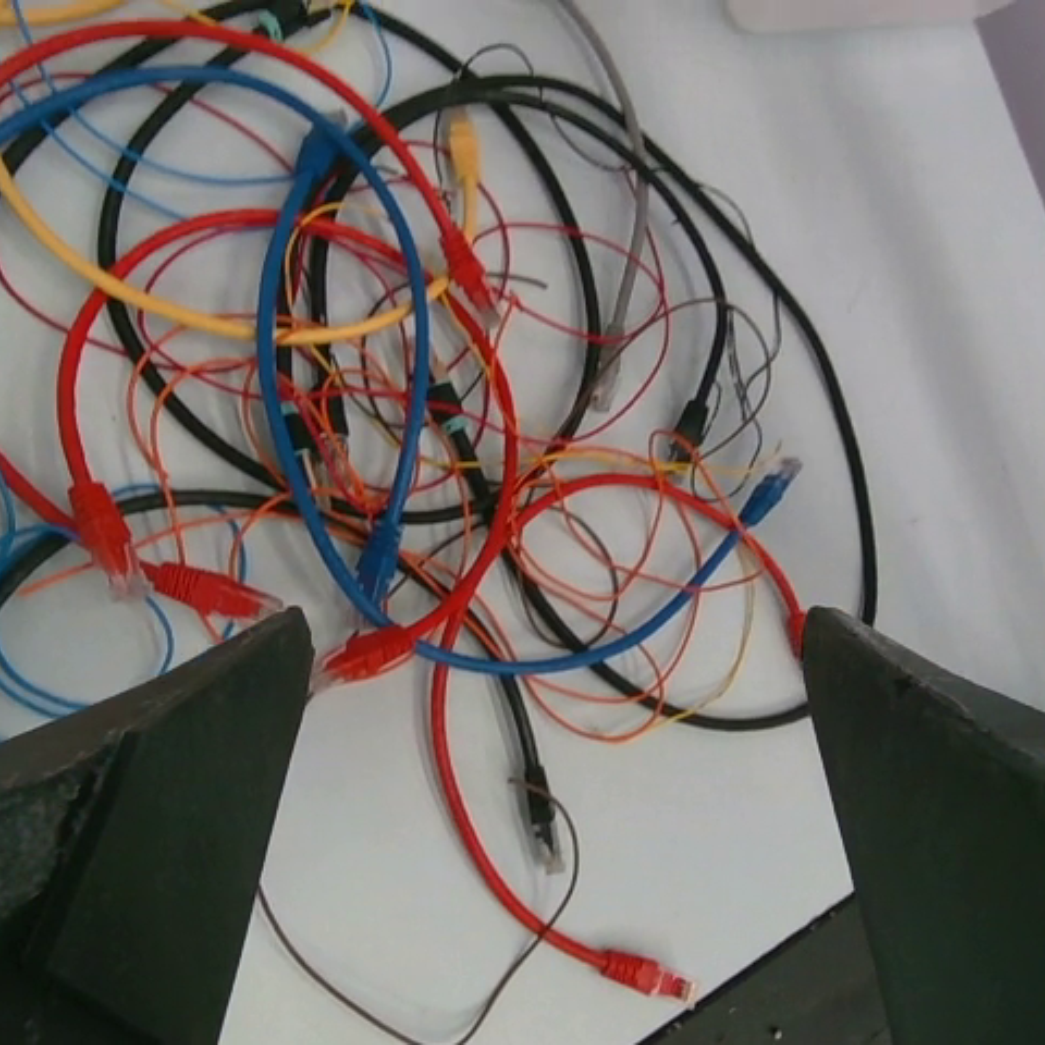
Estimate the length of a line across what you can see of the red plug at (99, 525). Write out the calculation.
True size ≈ 4.2 cm
Edge pixels: (78, 485), (136, 594)
Apparent size = sqrt((136 - 78)^2 + (594 - 485)^2) = 123 px
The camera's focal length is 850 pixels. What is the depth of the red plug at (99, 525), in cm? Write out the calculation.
Distance = focal length * true size / apparent size = 850 * 4.2 / 123 = 29.0 cm
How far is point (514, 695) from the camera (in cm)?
35.6
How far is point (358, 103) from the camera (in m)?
0.337
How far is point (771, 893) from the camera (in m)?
0.407
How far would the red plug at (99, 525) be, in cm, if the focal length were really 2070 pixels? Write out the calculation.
Distance = focal length * true size / apparent size = 2070 * 4.2 / 123 = 70.7 cm
